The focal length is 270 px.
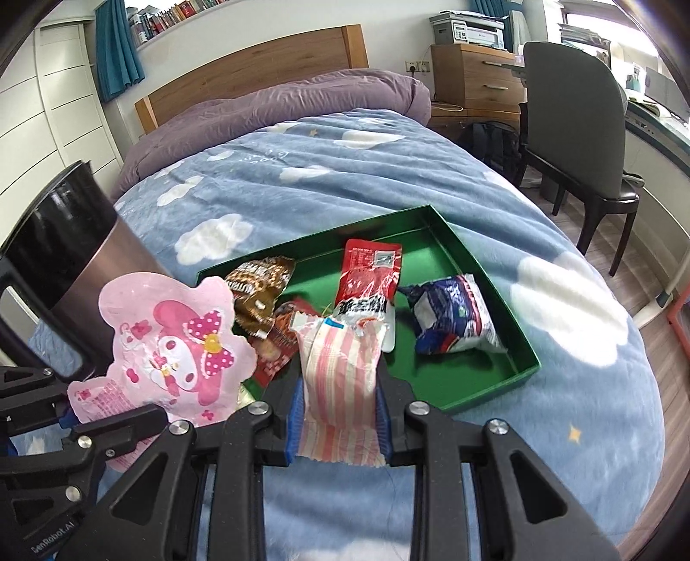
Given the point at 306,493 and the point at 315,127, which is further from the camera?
the point at 315,127

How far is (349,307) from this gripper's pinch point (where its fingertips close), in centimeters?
11.6

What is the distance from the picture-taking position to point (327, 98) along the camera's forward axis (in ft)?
2.886

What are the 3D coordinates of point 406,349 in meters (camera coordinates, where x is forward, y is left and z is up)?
(0.217, -0.058, -0.051)

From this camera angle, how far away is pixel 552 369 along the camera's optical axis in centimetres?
16.2

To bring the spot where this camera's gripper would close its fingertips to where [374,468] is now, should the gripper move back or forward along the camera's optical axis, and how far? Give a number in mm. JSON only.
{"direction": "forward", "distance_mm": 25}

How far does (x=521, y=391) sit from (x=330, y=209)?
0.324 meters

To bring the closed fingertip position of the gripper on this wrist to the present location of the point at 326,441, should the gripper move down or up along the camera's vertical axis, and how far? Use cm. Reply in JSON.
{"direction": "down", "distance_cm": 2.6}

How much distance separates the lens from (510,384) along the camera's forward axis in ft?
0.497

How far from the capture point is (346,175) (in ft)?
1.398

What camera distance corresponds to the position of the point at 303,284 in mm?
293

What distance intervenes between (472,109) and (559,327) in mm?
1527

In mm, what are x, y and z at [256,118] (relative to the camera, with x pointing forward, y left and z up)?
(908, 335, 710)

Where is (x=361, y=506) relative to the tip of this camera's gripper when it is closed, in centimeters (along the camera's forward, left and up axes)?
(0.7, -1.6, -11.2)

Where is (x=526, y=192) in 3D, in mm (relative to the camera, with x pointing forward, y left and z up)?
(1199, -1118, 570)

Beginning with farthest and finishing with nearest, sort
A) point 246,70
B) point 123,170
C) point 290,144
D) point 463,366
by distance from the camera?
point 246,70 → point 123,170 → point 290,144 → point 463,366

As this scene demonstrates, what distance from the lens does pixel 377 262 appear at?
28.2cm

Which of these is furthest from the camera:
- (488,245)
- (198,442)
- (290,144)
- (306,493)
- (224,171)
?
(290,144)

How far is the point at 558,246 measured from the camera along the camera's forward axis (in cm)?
24.7

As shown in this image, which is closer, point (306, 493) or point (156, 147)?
point (306, 493)

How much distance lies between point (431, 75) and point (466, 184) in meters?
1.618

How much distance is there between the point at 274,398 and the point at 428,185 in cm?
39.1

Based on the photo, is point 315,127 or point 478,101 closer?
point 315,127

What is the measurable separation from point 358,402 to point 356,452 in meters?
0.026

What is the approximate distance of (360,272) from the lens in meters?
0.276

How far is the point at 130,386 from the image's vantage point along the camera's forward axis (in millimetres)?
89

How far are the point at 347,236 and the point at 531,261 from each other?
0.218 meters
